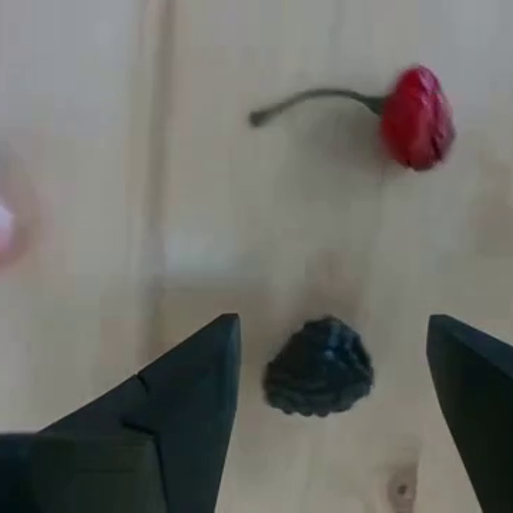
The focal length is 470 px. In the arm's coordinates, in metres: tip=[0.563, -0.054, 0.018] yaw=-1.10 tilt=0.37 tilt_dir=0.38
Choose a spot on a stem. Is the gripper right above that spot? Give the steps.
Stem: pixel (334, 94)
Going straight down, the gripper lands at: (346, 336)
Error right in the picture ≈ -0.002 m
Error up in the picture ≈ 0.062 m
Picture right, in the arm's axes = (cos(yaw), sin(yaw)) = (cos(-1.10), sin(-1.10)) = (0.454, -0.891)
Picture up, in the arm's axes = (-sin(yaw), cos(yaw)) = (0.891, 0.454)
Move = error right × picture right + error up × picture up = -0.002 × (0.454, -0.891) + 0.062 × (0.891, 0.454) = (0.054, 0.030) m
New position = tip + move = (0.563, -0.054) + (0.054, 0.030) = (0.617, -0.024) m
Length of the move = √(0.054² + 0.030²) = 0.062 m
Lined up (within 0.02 m)? 0.062 ≥ 0.02, so no
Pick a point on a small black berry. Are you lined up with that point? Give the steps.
Small black berry: pixel (317, 366)
Going straight down, the gripper lands at: (346, 336)
Error right in the picture ≈ -0.007 m
Error up in the picture ≈ -0.007 m
Picture right, in the arm's axes = (cos(yaw), sin(yaw)) = (cos(-1.10), sin(-1.10)) = (0.454, -0.891)
Picture up, in the arm's axes = (-sin(yaw), cos(yaw)) = (0.891, 0.454)
Move = error right × picture right + error up × picture up = -0.007 × (0.454, -0.891) + (-0.007) × (0.891, 0.454) = (-0.009, 0.003) m
New position = tip + move = (0.563, -0.054) + (-0.009, 0.003) = (0.554, -0.051) m
Length of the move = √((-0.009)² + 0.003²) = 0.009 m
Lined up (within 0.02 m)? 0.009 < 0.02, so yes
